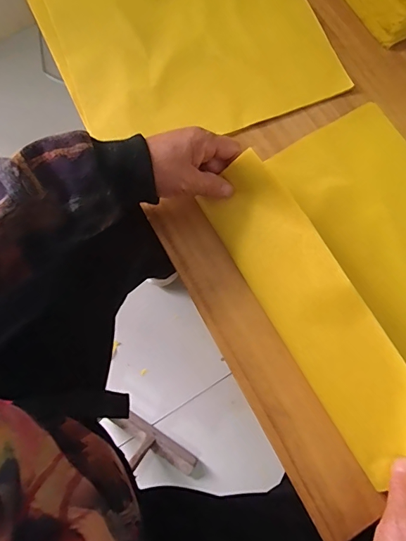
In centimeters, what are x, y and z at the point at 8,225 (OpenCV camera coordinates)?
(-14.7, -3.6, 31.7)

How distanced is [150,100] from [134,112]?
2.2 cm

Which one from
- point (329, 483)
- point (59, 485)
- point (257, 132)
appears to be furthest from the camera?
point (257, 132)

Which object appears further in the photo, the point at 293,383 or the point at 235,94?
the point at 235,94

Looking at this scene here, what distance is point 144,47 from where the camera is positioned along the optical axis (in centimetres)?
45.1

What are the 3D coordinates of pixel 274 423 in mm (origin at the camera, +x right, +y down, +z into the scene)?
(69, 141, 372)

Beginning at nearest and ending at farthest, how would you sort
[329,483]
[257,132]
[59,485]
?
[59,485]
[329,483]
[257,132]

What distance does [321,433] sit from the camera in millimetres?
360

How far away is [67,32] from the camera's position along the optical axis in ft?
1.49

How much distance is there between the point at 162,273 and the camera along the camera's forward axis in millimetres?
790

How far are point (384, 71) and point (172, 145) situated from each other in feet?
0.94

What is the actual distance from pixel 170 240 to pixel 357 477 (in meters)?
0.28

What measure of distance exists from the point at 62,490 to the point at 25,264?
0.18 metres

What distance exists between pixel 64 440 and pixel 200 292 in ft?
0.56

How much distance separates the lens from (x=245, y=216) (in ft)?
1.25

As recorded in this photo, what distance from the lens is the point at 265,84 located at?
437 millimetres

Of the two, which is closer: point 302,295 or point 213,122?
point 302,295

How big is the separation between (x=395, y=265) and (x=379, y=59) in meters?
0.25

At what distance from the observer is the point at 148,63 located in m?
0.45

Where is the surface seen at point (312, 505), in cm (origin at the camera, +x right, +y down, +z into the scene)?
(9.9, 20.6, 35.6)

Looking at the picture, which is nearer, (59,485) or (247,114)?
(59,485)

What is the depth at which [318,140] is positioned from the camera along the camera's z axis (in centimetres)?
41.1

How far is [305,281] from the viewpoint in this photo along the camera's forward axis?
35.6 cm
